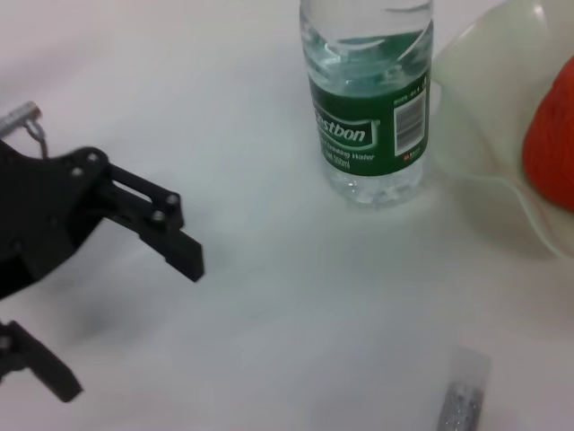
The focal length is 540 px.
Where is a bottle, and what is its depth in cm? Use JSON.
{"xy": [372, 108], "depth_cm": 25.0}
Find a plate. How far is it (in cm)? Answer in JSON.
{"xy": [489, 117], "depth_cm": 31.2}
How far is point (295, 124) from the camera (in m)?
0.367
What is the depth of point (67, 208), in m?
0.207
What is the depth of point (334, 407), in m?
0.240
